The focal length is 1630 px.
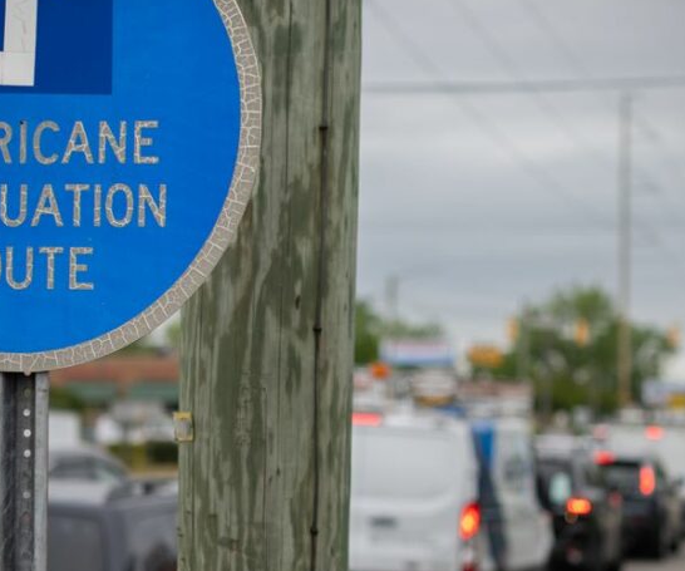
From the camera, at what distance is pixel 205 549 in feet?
10.8

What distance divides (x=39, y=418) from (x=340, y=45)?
1167 millimetres

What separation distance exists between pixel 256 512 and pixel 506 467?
1303cm

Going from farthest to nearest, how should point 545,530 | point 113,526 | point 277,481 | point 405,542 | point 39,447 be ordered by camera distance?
point 545,530 > point 405,542 > point 113,526 > point 277,481 > point 39,447

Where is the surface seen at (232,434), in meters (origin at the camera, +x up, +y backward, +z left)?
(-0.30, -3.29, 0.22)

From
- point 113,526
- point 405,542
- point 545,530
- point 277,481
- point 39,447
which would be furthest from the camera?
point 545,530

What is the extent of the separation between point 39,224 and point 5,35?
32cm

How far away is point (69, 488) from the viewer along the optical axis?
30.7ft

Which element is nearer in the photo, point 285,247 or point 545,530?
point 285,247

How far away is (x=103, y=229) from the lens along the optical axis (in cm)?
261

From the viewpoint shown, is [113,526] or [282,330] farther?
[113,526]

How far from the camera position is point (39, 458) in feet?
8.46

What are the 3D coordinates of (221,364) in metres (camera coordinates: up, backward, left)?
(-0.16, -3.32, 0.25)

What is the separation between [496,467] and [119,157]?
1319 centimetres

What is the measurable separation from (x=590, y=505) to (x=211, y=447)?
18587mm

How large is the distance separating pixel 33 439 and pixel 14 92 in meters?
0.56

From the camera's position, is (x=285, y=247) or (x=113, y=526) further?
(x=113, y=526)

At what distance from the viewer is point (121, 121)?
2.66 meters

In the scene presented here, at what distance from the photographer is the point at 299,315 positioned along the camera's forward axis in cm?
331

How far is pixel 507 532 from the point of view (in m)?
15.5

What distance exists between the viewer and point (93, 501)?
352 inches

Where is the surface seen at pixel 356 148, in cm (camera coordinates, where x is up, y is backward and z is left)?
(29, -344, -3)

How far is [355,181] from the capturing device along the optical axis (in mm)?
3463
